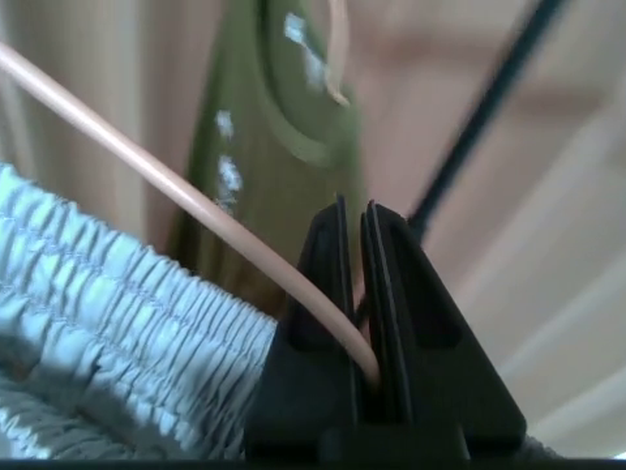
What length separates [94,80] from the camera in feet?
1.943

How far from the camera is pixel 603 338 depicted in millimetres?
769

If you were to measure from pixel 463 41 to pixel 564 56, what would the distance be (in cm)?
10.8

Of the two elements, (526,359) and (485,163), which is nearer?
(485,163)

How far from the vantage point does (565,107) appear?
1.585 feet

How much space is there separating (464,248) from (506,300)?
0.158 meters

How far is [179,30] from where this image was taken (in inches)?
20.90

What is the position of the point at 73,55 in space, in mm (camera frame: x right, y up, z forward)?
(-317, 238, 570)

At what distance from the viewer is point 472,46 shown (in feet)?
1.472

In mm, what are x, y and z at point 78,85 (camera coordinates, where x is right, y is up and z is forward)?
(-327, 209, 601)

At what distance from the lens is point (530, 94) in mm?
478

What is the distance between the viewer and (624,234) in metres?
0.604

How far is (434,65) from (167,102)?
367mm

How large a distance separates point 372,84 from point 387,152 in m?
0.102

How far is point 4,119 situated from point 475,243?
0.753 metres

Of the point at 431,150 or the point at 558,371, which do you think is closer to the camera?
the point at 431,150

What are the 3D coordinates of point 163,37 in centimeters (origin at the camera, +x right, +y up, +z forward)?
(-18.7, 24.8, 53.8)

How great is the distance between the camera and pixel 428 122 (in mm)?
529

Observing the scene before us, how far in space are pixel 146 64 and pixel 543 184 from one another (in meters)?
0.553

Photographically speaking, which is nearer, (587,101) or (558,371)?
(587,101)

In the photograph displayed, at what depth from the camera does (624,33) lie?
1.369 ft
